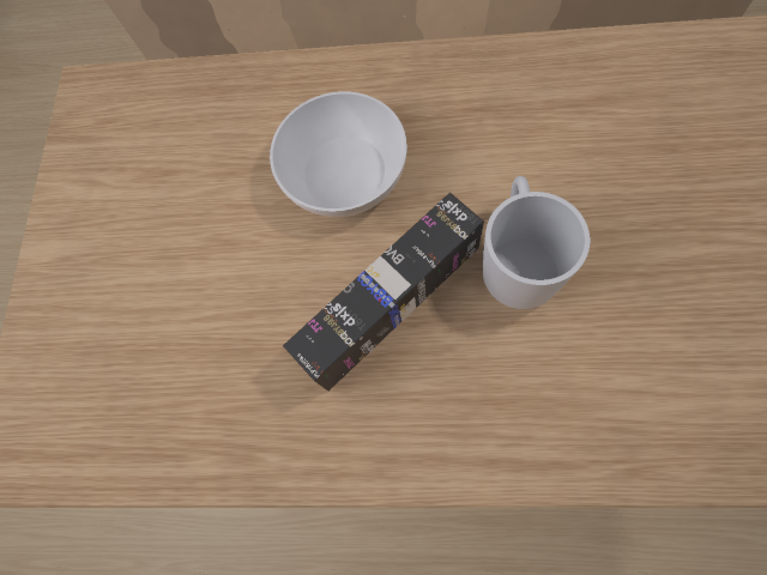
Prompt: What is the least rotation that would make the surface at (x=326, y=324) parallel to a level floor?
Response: ~0 degrees.

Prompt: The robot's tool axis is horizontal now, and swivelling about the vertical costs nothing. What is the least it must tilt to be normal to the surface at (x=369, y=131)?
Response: ~43 degrees.

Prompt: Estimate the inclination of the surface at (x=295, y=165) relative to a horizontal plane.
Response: ~47 degrees.

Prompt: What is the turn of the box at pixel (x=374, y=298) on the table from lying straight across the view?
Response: ~44 degrees.

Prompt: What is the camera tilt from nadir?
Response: ~19 degrees.

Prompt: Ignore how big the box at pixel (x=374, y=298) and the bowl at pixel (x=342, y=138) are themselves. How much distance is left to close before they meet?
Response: ~2.1 in.

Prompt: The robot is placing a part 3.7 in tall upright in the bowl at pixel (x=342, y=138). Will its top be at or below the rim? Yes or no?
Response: No.

